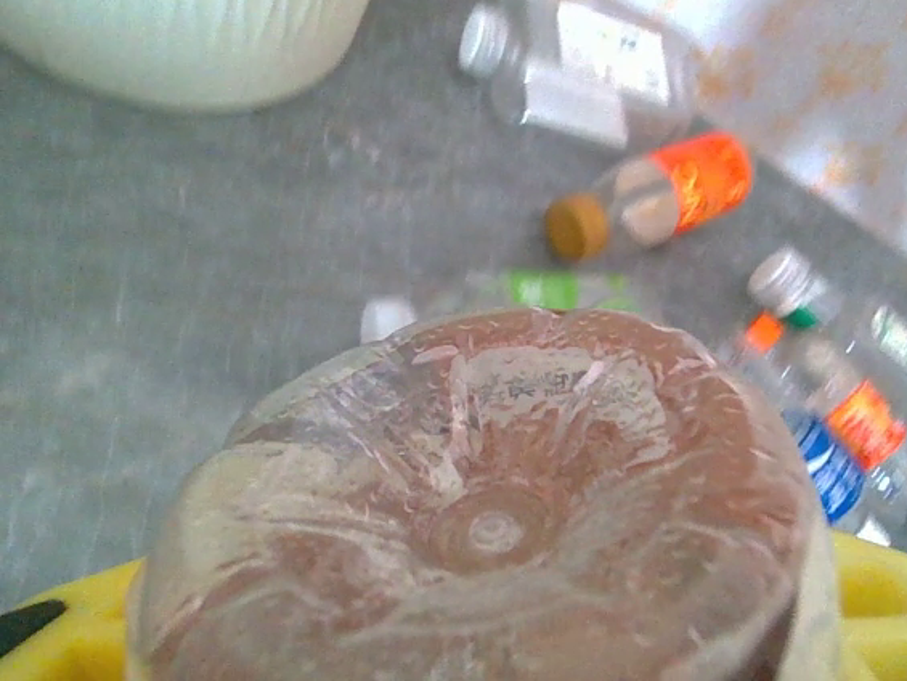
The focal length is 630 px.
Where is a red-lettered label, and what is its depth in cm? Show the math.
Pixel: (861, 423)
Edge pixels: (846, 401), (890, 454)
Size in the image = sqrt((890 - 846)**2 + (454 - 401)**2) = 69 px
Physical size ~ 4.1 cm
Distance from the camera = focal length * physical size / size in the image = 630 * 4.1 / 69 = 37.4 cm
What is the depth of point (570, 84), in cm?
41.1
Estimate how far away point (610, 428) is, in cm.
7.4
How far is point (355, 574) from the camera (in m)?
0.06
